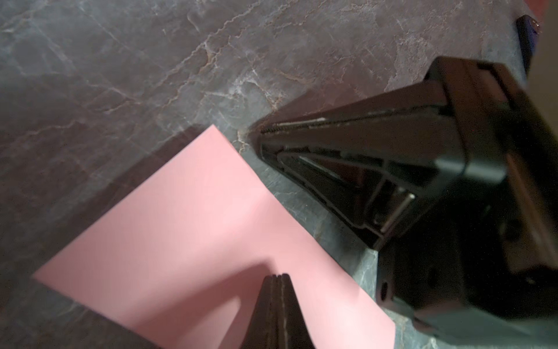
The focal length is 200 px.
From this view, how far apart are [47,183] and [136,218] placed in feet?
0.121

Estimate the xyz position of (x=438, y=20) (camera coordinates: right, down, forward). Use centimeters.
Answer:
(18.0, -16.0, 21.8)

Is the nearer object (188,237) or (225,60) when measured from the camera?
(188,237)

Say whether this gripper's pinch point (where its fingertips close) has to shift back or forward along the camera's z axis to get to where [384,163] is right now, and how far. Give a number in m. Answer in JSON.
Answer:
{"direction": "back", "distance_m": 0.028}

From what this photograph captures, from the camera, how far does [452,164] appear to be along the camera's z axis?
0.184 ft

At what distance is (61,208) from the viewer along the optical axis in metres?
0.081

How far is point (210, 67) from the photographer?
0.118 m

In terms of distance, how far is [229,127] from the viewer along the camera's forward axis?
11.3 cm

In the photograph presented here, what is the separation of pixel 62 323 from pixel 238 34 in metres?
0.160

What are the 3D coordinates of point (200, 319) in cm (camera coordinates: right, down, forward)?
(-3.4, 6.1, 8.7)

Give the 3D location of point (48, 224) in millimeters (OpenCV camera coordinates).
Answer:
(-93, 20, 79)

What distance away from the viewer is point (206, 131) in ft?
0.351

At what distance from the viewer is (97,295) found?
0.255 feet

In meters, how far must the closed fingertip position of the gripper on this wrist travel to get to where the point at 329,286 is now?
0.033

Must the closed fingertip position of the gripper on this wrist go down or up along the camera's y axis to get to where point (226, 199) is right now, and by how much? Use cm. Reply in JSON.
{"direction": "up", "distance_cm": 3.7}

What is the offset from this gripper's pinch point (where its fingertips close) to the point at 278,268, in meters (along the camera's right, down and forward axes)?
(0.001, -0.004, 0.007)

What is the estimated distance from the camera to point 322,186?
0.106 meters

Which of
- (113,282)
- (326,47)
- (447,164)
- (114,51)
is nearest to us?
(447,164)

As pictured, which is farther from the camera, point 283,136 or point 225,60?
point 225,60

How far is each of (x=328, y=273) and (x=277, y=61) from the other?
0.130 meters

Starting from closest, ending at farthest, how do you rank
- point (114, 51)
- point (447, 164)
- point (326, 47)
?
point (447, 164) < point (114, 51) < point (326, 47)

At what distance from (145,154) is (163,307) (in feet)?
0.214

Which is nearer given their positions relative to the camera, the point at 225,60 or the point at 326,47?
the point at 225,60

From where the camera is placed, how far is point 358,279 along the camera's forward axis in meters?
0.116

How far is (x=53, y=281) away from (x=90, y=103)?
7.2 centimetres

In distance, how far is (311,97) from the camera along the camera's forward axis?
5.37 inches
